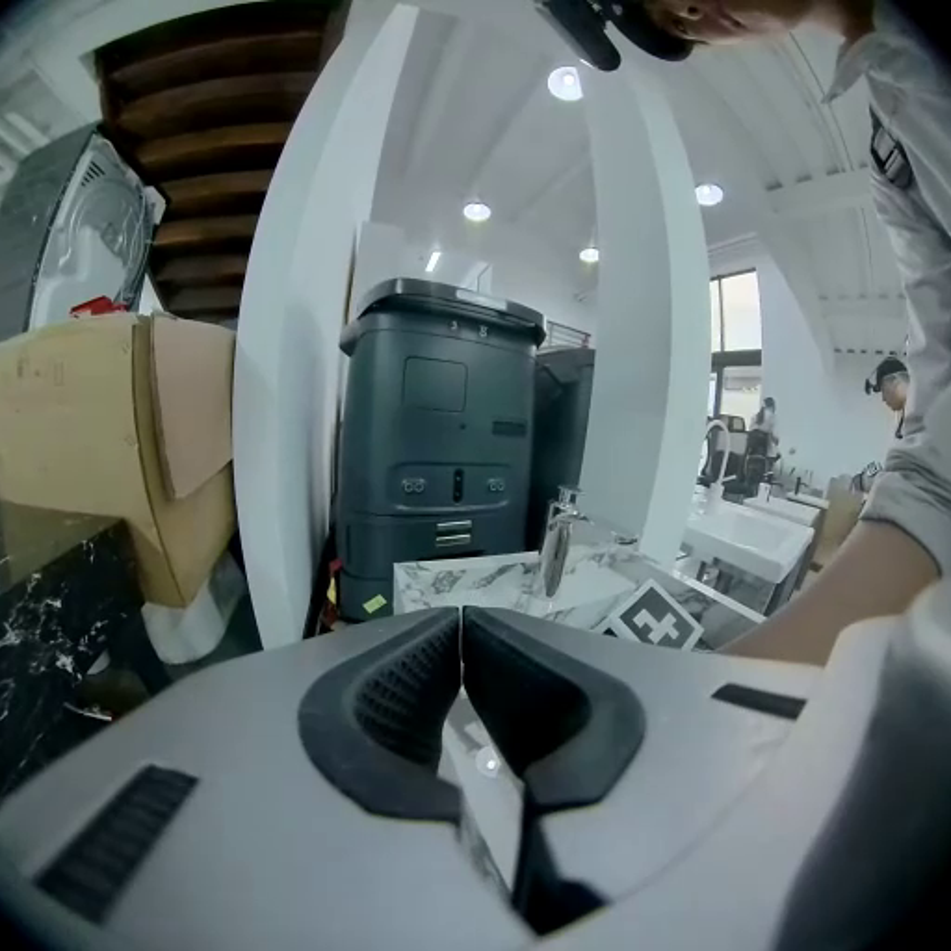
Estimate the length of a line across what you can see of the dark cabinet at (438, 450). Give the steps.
Actual size ≈ 55.3 cm
Opposite edges: (339, 447), (532, 454)
Apparent size = √((532 − 339)² + (454 − 447)²) = 193 px
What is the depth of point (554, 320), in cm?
480.8
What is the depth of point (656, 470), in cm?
56.2
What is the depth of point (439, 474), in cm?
72.7
